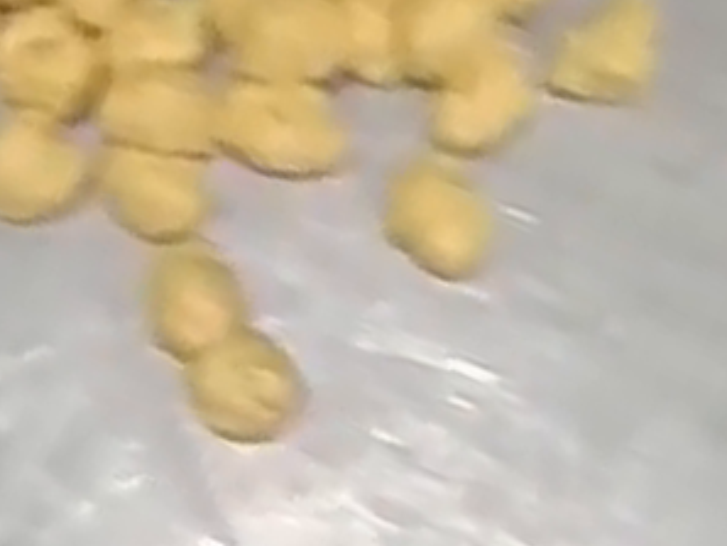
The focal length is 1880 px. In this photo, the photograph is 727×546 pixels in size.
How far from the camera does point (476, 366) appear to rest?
0.55 metres

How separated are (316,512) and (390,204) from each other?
3.68 inches

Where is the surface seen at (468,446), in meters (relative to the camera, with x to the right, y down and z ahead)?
(0.030, 0.050, 0.545)

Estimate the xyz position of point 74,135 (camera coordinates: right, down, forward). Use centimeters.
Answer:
(-8.6, -4.1, 56.3)

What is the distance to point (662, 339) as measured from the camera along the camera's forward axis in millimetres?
549

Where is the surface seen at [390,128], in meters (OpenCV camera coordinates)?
(0.008, -0.044, 0.571)

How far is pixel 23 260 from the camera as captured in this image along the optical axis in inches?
21.86

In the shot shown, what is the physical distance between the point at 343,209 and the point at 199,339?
0.06 meters

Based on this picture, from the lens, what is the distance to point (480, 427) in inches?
21.51

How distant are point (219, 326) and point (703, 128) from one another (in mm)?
163

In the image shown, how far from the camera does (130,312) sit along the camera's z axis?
0.56 m

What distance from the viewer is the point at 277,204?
0.56 metres

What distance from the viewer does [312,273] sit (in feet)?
1.84

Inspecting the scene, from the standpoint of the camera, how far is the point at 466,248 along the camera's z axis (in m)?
0.56

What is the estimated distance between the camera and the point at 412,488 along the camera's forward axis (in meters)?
0.54

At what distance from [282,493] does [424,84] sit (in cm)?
12.9

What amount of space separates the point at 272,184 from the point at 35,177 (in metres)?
0.07

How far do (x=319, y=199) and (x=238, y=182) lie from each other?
2.5 cm
